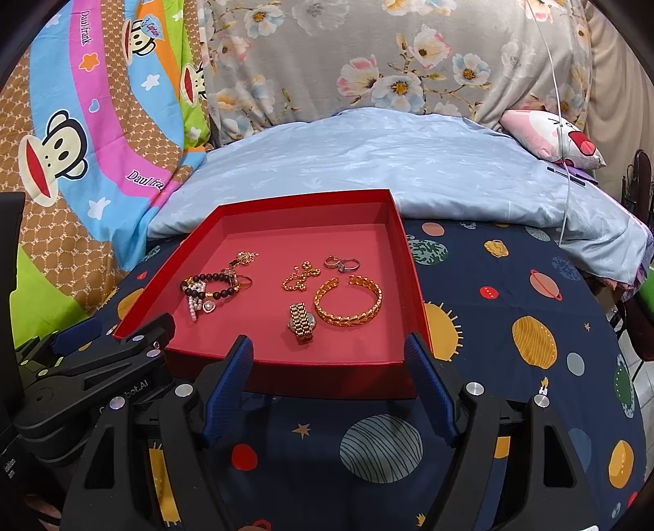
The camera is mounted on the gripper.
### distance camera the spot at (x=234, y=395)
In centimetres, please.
8.7 centimetres.

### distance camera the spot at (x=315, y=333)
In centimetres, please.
20.2 centimetres.

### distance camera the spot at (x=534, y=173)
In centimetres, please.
42.3 centimetres.

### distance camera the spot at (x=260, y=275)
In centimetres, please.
27.2 centimetres.

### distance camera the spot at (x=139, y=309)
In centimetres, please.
18.6 centimetres.

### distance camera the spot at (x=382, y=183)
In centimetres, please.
36.1 centimetres.

